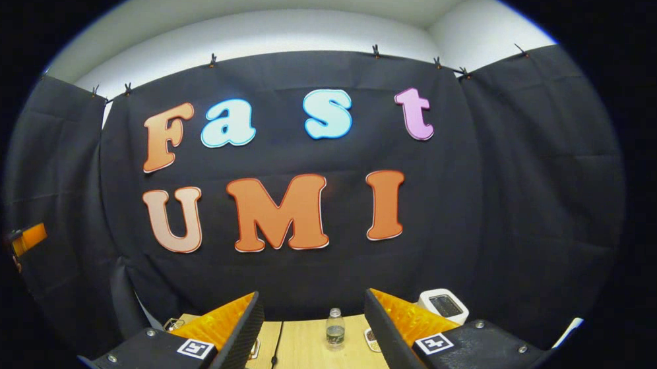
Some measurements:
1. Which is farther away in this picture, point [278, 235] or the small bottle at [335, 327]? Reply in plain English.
Between point [278, 235] and the small bottle at [335, 327], the more distant from the lens is point [278, 235].
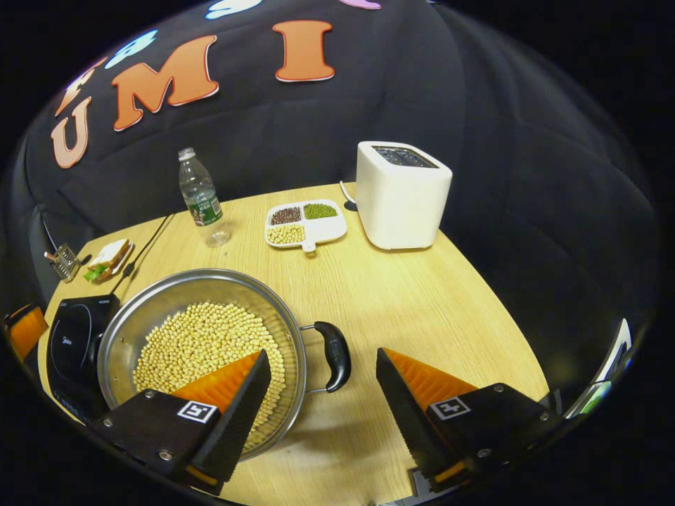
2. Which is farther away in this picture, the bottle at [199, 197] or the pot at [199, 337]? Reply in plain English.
Between the bottle at [199, 197] and the pot at [199, 337], the more distant from the lens is the bottle.
